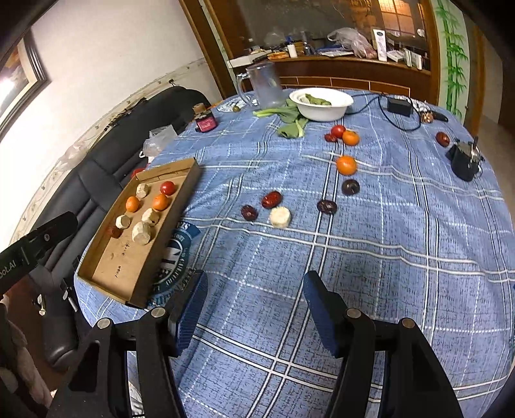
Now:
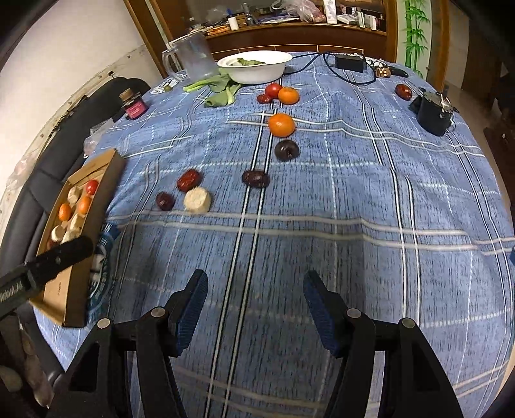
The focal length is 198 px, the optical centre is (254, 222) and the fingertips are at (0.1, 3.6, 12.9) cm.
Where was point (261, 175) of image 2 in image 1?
[332, 205]
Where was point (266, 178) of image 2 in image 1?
[334, 208]
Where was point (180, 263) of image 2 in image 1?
[262, 264]
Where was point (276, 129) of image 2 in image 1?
[343, 169]
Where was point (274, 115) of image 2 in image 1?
[341, 156]
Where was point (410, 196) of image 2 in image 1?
[437, 231]
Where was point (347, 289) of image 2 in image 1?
[386, 294]
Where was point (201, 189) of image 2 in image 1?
[285, 209]
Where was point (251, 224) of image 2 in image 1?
[322, 241]
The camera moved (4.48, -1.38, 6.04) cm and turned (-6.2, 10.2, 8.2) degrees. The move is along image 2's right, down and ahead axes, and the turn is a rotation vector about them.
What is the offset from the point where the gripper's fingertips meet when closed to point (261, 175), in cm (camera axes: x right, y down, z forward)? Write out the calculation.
In image 1: (332, 205)
Lens distortion: too large to triangulate
Depth ≈ 19.3 cm
Right of the camera ≈ 0.8 cm
Down from the camera ≈ -4.7 cm
From the fingertips = (right, down, depth) - fingertips = (0.8, -4.7, 19.3) - (0.1, 3.6, 12.9) = (0.7, -8.3, 6.4) cm
Between the fingers? no
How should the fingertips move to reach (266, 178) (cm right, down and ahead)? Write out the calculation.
In image 1: (334, 208)
Lens distortion: too large to triangulate
Depth ≈ 19.4 cm
Right of the camera = (x - centre x) * depth / focal length = (266 - 254) * 19.4 / 198 = 1.2 cm
Down from the camera = (y - centre y) * depth / focal length = (178 - 222) * 19.4 / 198 = -4.3 cm
From the fingertips = (right, down, depth) - fingertips = (1.2, -4.3, 19.4) - (0.1, 3.6, 12.9) = (1.1, -7.9, 6.5) cm
Between the fingers? no
